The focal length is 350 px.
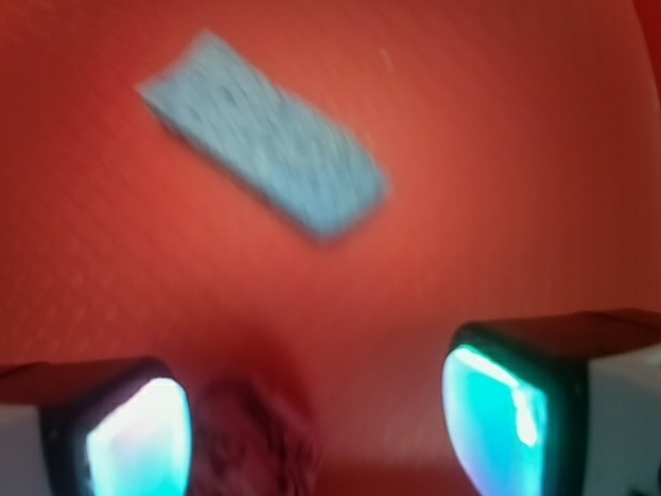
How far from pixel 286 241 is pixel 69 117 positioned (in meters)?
0.088

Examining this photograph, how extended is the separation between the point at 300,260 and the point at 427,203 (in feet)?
0.154

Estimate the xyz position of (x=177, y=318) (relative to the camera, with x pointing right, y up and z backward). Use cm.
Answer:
(-5.2, -2.4, -11.6)

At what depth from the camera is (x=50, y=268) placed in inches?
4.50

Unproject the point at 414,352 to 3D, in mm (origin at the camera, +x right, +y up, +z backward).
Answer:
(29, -36, -120)

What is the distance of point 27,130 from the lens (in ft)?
0.370

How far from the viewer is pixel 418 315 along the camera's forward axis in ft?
0.394

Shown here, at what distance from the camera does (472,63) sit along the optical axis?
119mm

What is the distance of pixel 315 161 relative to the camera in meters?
0.108

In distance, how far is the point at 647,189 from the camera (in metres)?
0.124

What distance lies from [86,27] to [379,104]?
108 mm

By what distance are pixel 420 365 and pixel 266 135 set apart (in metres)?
0.092

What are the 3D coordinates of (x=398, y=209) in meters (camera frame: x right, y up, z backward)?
(0.023, 0.013, -0.119)

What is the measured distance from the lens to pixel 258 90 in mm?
109

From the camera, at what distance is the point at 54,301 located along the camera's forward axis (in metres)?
0.114

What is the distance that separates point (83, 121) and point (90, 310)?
2.60 inches

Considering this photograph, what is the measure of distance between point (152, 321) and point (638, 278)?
17.7 cm

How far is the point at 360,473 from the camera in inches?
4.65
